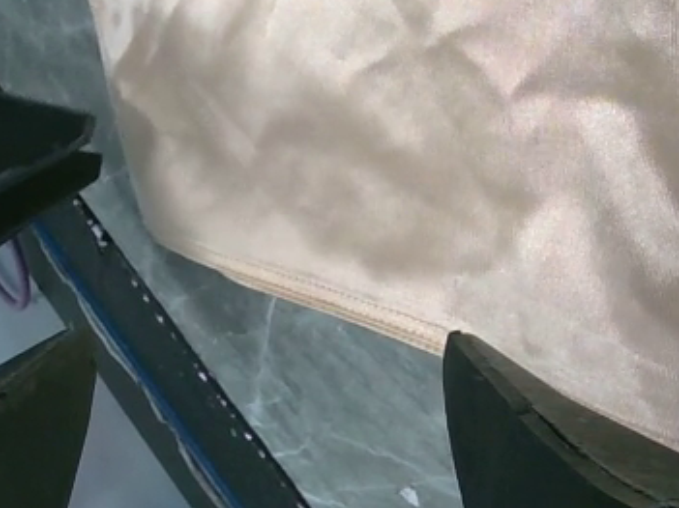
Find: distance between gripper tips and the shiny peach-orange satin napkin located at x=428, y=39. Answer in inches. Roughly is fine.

4 in.

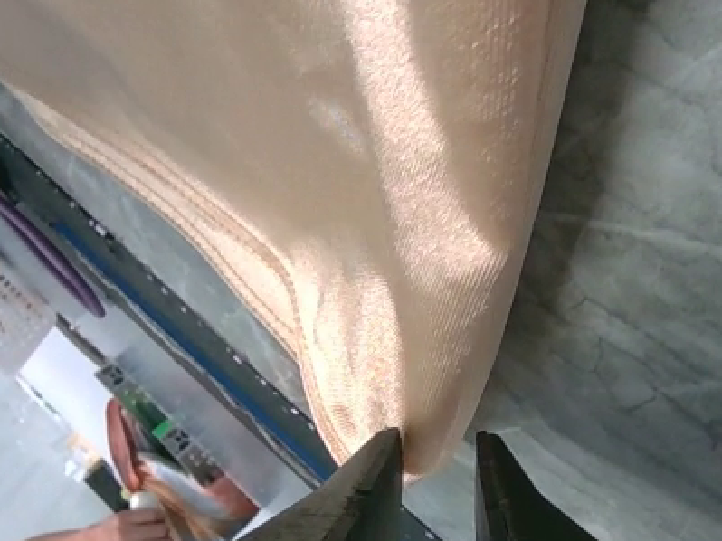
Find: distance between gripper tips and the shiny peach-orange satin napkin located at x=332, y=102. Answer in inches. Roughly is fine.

3 in.

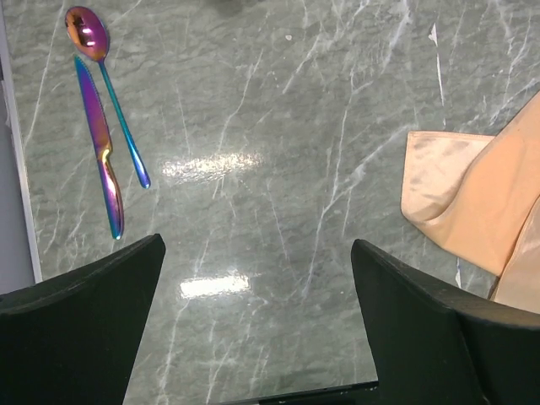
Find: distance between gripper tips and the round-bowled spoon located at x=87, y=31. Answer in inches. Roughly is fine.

14 in.

